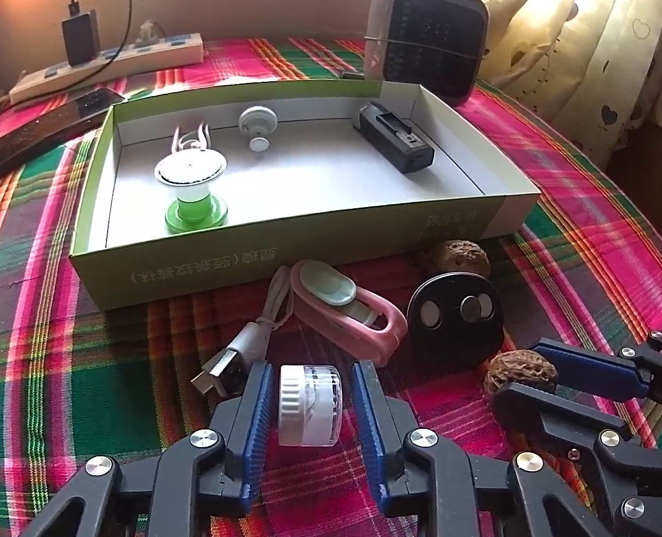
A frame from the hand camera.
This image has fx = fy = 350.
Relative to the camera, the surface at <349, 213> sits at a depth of 14 cm.
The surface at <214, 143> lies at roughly 22 cm from the camera.
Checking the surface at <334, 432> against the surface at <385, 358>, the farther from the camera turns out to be the surface at <385, 358>.
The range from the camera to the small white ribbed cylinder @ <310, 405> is 10 cm.
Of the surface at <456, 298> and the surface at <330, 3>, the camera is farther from the surface at <330, 3>.
